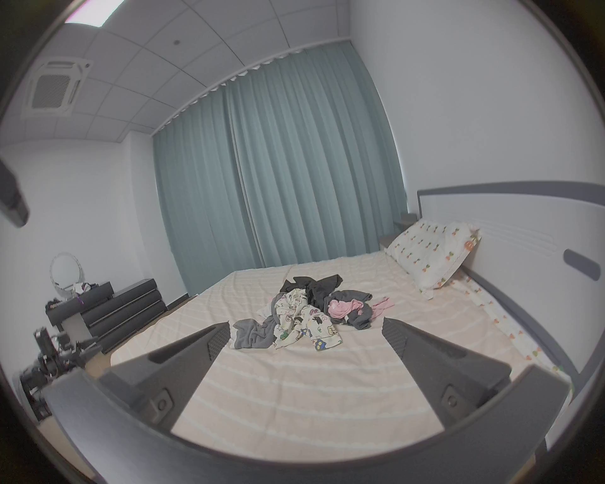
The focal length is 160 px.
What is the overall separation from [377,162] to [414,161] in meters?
0.43

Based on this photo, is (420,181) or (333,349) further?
(420,181)

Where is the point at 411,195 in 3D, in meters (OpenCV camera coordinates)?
(1.018, -0.435, 1.321)

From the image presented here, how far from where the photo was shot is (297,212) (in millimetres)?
1717

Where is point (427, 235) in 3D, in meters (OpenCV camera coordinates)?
(0.777, -0.040, 0.859)

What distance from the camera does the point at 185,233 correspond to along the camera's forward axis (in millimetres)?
2095

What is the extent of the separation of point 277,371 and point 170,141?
3119 millimetres

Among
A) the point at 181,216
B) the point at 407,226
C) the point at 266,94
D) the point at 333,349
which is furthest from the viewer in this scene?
the point at 181,216

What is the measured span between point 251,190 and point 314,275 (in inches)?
47.34

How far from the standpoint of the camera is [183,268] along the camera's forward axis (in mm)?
2260

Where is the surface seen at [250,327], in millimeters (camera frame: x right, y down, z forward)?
(-221, 368, 639)

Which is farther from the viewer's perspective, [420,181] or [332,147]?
[332,147]

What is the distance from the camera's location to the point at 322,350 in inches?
19.58

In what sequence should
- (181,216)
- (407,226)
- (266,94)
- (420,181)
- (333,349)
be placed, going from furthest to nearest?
(181,216)
(266,94)
(407,226)
(420,181)
(333,349)

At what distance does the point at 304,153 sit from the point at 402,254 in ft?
4.32

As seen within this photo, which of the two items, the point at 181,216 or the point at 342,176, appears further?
the point at 181,216

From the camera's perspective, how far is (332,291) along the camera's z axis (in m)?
0.90

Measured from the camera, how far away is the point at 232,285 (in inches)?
53.20

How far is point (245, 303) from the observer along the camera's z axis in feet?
3.24

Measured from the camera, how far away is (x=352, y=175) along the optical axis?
153.4cm

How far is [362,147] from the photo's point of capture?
144.8 cm

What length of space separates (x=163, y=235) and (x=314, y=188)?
95.87 inches

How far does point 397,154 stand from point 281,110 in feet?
4.31
